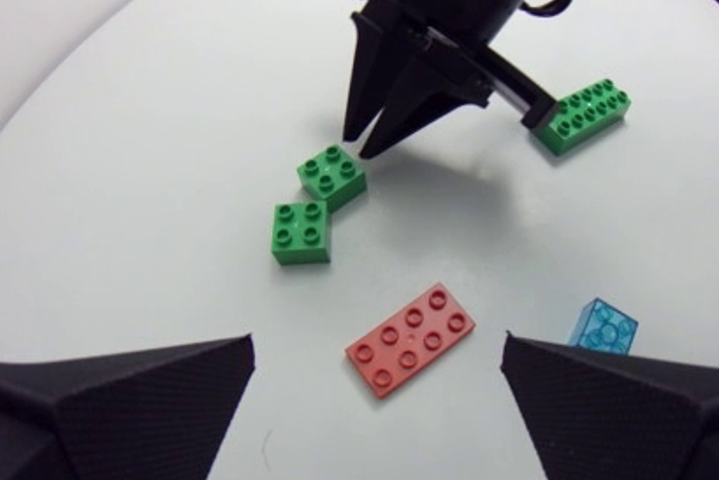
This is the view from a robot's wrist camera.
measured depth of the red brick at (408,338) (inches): 8
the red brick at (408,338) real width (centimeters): 3
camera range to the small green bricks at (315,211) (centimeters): 22
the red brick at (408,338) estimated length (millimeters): 62
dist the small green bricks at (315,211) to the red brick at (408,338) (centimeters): 9
